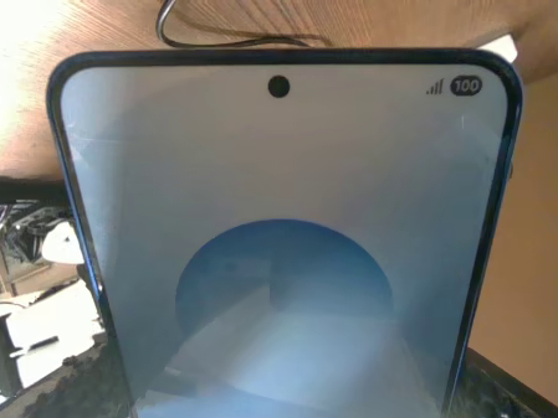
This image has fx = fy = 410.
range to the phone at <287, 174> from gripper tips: 5.0 cm.
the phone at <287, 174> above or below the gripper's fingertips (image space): Above.
